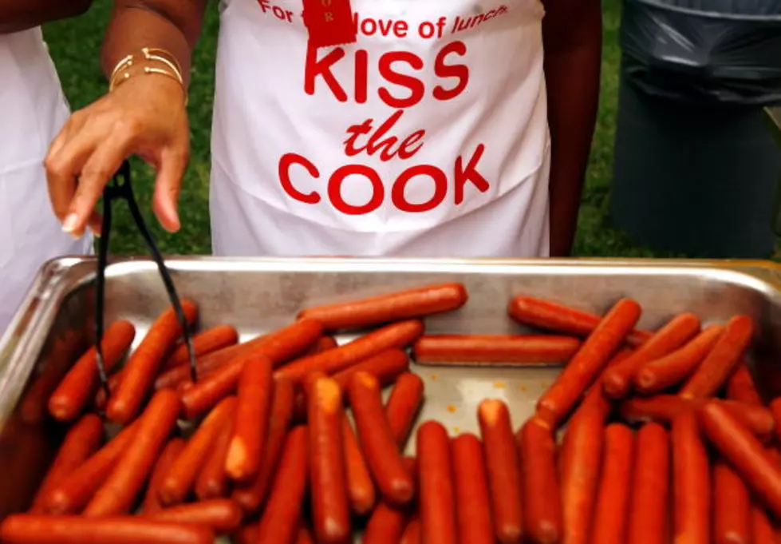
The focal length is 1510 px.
Can you measure the black tongs seen at (127,194) to pixel (18,17) in meters?
=> 0.3
Depth estimate for the black tongs seen at (127,194), please. Report lengths in meters.
=> 1.2
Give me the range from the camera to the hot dog seen at (494,349). Report lengths in meters.
=> 1.3
Compute the norm of the vector from the gold bracelet seen at (151,57) to the hot dog seen at (494,349). Report lengths in meters.
=> 0.4
How far away does the gold bracelet seen at (151,57) sit from the point where this was shot in meters?
=> 1.3
